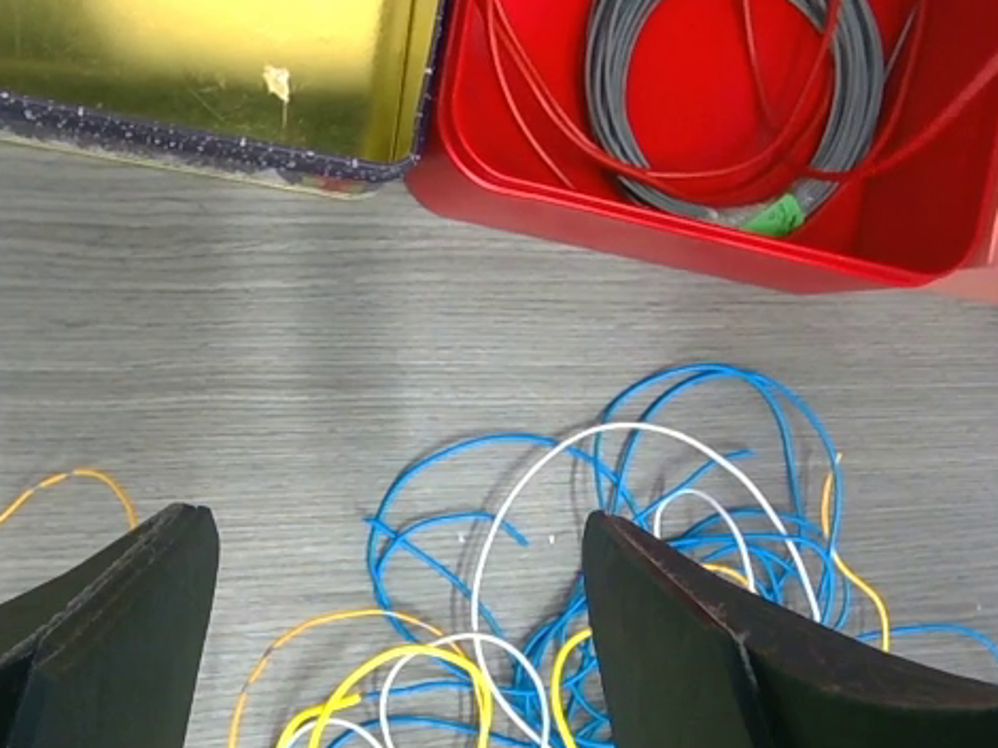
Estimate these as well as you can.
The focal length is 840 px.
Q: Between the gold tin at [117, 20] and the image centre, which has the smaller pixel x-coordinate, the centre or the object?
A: the object
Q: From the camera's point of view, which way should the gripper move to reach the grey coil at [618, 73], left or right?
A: right
